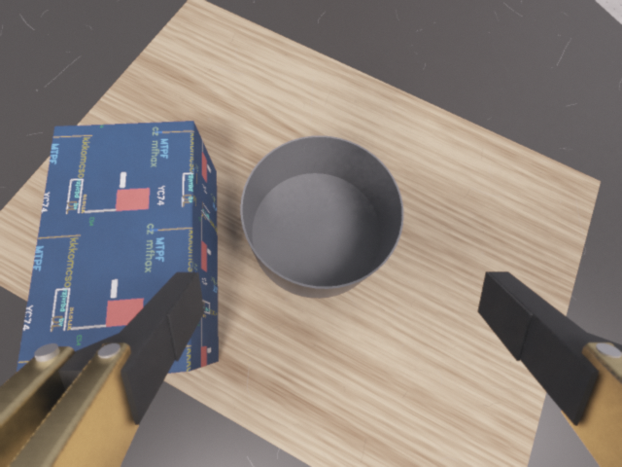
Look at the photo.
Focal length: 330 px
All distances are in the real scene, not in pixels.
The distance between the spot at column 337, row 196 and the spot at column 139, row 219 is 13 cm.
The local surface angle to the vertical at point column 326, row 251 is 90 deg.
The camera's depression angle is 72 deg.
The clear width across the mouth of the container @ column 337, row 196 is 9 cm.
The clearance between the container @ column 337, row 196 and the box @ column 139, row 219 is 2 cm.
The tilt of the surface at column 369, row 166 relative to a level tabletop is 90 deg.
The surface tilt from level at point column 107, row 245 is 0 deg.
